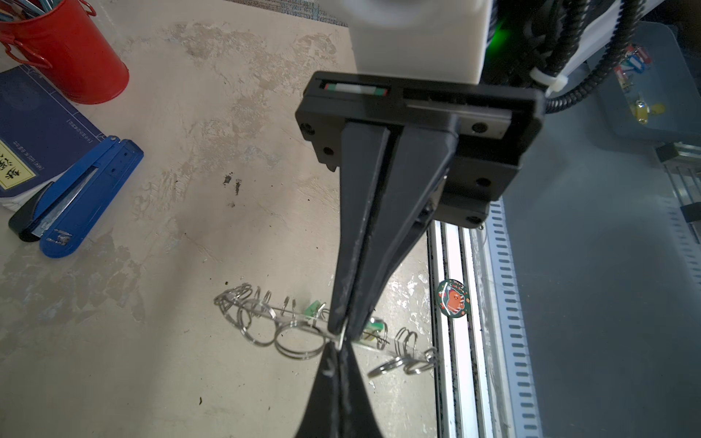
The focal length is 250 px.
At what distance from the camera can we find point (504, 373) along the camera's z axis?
33.2cm

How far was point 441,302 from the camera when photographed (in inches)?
13.75

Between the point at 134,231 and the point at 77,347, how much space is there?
13.0 centimetres

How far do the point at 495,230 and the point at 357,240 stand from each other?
0.40 metres

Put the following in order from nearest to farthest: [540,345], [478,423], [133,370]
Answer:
[133,370] < [478,423] < [540,345]

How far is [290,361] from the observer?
11.76 inches

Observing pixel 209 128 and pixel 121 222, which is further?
pixel 209 128

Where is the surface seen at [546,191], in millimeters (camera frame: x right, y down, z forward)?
(380, -34, 443)

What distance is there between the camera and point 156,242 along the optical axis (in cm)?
32.0

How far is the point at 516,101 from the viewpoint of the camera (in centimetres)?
9.4

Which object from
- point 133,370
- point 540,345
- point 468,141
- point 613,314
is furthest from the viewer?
point 613,314

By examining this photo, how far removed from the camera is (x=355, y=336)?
9.0 cm

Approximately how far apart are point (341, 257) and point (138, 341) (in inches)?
12.69

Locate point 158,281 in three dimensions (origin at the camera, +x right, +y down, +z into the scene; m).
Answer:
(-0.221, 0.082, 0.307)

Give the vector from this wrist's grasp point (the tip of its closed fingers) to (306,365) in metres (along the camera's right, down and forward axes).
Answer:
(-0.035, 0.126, 0.206)

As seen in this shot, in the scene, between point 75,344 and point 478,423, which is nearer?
point 75,344

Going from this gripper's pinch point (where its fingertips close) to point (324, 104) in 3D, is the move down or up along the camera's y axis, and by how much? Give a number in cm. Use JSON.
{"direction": "up", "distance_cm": 9.7}

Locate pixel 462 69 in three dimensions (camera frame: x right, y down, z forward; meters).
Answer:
(0.050, -0.053, 0.097)

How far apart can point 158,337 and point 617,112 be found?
0.88m

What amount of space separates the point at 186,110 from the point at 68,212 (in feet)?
0.65

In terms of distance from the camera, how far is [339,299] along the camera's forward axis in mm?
92

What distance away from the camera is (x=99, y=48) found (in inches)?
13.31

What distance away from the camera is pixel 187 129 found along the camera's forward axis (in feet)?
1.25

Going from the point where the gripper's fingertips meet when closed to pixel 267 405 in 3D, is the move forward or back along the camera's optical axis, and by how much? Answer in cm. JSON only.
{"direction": "forward", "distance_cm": 18.7}

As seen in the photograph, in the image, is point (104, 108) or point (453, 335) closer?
point (453, 335)

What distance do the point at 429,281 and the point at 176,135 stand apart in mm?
430

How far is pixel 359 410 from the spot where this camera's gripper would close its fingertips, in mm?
32
